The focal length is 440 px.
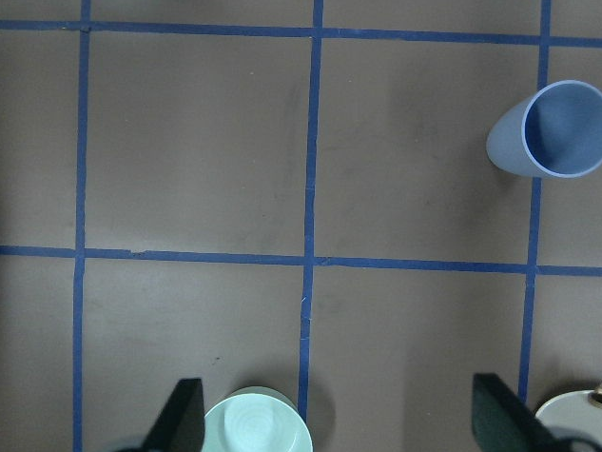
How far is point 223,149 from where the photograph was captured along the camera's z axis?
468 millimetres

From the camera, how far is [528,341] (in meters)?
0.475

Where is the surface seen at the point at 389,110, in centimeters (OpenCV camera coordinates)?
(9.3, -12.1, 46.3)

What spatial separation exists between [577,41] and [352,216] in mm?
297

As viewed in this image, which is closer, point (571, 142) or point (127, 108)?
point (571, 142)

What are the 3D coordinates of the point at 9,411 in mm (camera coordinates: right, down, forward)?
(-324, 206, 488)

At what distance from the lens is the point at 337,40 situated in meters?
0.460

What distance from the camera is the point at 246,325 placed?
0.478 m

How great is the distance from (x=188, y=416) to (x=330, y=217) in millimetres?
354

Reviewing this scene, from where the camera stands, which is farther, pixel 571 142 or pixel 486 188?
pixel 486 188

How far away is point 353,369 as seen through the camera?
47.9 cm

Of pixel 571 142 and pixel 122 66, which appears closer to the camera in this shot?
pixel 571 142

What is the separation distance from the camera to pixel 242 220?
472 millimetres

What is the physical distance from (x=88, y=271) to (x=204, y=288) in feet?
0.415

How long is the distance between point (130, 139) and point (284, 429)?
13.92 inches

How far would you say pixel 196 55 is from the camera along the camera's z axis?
462mm

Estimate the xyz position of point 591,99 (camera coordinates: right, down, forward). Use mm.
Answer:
(243, -106, 368)

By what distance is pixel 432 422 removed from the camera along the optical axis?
18.95 inches

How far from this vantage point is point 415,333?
0.476 m

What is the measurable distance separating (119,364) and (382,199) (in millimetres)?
337
